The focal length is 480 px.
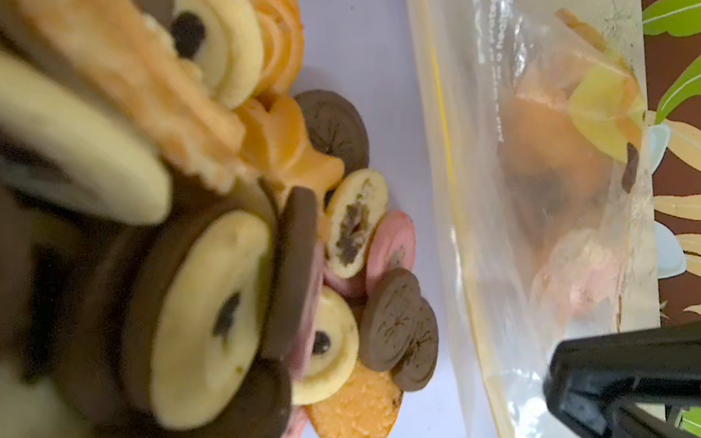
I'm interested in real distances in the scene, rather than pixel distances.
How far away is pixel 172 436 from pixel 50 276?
0.028m

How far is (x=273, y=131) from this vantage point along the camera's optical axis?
0.112 meters

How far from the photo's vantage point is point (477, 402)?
0.202 m

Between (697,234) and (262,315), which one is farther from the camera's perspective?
(697,234)

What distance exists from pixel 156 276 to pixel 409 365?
0.109 meters

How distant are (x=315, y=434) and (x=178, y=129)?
110mm

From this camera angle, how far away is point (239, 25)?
0.317 feet

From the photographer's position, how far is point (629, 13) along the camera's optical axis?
13.45 inches

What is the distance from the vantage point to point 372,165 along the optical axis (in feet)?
0.527

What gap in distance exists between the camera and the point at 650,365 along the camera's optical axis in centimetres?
9.3

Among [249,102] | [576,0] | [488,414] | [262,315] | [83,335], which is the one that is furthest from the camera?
[576,0]

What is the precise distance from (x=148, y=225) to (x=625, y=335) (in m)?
0.100

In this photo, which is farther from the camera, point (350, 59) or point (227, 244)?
point (350, 59)

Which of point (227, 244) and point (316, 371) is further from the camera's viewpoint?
point (316, 371)

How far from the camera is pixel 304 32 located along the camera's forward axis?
0.142m

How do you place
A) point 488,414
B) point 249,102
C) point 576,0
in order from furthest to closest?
point 576,0 → point 488,414 → point 249,102

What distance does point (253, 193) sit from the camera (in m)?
0.092

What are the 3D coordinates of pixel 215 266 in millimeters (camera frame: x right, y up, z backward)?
(-18, -6, -72)

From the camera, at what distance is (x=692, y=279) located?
0.454 meters

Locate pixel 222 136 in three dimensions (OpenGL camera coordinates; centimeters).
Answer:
(-1.7, 1.1, -7.2)

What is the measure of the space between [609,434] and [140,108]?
0.110 meters

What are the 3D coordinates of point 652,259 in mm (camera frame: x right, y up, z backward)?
(284, -37, -402)
